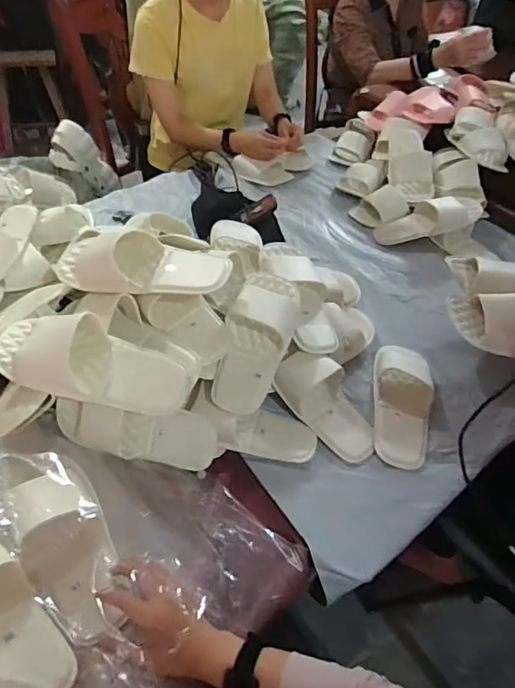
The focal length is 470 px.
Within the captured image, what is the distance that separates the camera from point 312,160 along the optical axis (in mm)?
1217

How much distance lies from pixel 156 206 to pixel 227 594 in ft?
2.666

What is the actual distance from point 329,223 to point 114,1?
33.98 inches

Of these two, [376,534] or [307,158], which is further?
[307,158]

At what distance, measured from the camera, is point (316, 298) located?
0.788 meters

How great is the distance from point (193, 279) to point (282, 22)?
2193 millimetres

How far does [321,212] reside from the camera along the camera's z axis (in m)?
1.054

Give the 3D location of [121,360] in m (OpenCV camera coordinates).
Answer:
(-0.184, 0.022, 0.631)

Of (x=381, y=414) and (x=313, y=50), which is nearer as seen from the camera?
(x=381, y=414)

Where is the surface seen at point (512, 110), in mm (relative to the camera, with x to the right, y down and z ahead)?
(573, -524, 1052)

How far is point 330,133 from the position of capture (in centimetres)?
129.1

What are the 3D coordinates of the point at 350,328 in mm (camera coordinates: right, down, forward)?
(157, -26, 789)

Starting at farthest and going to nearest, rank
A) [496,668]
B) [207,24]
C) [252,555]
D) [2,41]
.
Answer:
1. [2,41]
2. [207,24]
3. [496,668]
4. [252,555]

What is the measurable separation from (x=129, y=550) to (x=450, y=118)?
3.667 feet

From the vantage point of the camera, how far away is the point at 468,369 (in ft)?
2.569

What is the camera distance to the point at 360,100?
1271 millimetres

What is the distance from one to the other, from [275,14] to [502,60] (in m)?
1.224

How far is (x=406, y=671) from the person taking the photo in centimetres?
102.8

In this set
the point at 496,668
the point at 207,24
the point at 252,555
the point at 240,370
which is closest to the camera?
the point at 252,555

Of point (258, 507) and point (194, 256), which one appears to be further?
point (194, 256)

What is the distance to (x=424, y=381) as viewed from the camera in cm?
72.7

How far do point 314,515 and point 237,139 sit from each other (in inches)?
34.93

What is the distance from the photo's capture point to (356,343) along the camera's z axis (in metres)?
0.789
